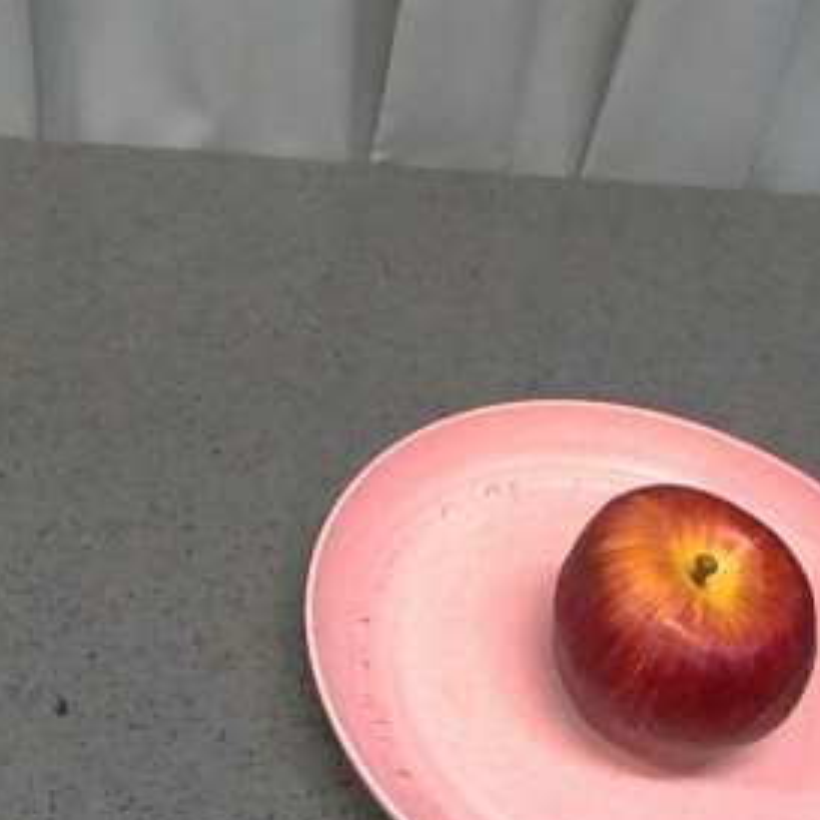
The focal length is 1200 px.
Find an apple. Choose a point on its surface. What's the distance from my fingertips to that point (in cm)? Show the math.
Where the fingertips would meet: pixel (393, 473), depth ~ 10.2 cm
Apple: pixel (683, 599), depth ~ 35.9 cm
Forward = object depth - fingertip depth = 35.9 - 10.2 = 25.7 cm
Right of the fingertips ~ 11.4 cm
Down from the fingertips ~ 8.5 cm
Straight-line distance = sqrt(forward**2 + right**2 + down**2) = sqrt(25.7**2 + 11.4**2 + 8.5**2) = 29.4 cm
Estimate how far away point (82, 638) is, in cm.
42.2
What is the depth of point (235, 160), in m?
0.72
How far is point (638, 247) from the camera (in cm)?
66.5
